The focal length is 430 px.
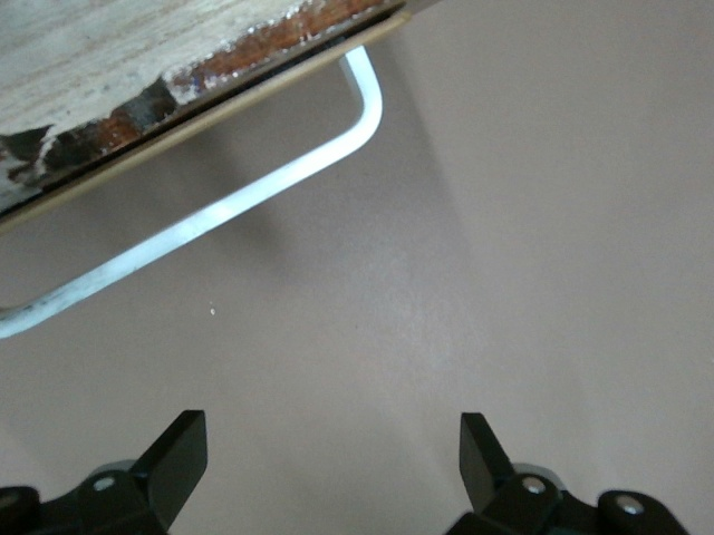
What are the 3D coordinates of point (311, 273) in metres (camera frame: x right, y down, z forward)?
(-0.035, 0.001, 0.314)

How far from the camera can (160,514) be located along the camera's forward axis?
4.78 inches

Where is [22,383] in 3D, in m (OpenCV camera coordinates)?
(-0.226, 0.075, 0.287)

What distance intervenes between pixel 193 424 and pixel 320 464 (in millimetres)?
237

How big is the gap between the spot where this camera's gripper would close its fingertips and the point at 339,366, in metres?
0.17

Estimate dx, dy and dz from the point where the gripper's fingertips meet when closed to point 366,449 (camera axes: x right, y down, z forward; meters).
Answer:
(0.015, 0.084, 0.191)

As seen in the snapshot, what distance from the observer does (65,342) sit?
0.940ft

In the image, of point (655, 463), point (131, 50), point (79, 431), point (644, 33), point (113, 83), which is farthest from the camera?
point (655, 463)

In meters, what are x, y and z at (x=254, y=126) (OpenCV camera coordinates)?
(-0.069, -0.096, 0.284)

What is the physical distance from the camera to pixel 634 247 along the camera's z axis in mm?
371

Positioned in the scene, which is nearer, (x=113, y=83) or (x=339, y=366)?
(x=113, y=83)

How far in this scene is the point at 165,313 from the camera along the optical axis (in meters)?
0.30

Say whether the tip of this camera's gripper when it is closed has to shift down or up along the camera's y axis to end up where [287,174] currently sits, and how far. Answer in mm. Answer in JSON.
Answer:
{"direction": "up", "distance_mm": 94}

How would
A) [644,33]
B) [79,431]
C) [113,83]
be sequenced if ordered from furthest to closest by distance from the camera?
[644,33] → [79,431] → [113,83]

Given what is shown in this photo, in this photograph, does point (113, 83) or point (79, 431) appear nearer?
point (113, 83)

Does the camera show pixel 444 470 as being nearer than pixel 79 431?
No

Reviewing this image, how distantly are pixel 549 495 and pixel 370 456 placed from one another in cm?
27.8

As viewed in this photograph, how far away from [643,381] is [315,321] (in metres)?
0.32

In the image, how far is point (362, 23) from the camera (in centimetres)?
11.8

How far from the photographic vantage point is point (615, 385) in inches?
15.76

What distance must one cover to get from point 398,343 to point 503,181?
0.15m

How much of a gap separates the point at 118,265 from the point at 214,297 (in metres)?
0.17

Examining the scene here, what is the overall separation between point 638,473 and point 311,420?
0.34 meters

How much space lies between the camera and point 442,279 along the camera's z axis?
0.34 m

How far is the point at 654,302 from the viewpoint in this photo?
1.277 ft

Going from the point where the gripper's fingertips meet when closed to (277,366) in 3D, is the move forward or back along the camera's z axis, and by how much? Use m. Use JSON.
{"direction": "forward", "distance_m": 0.159}

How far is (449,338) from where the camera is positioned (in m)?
0.35
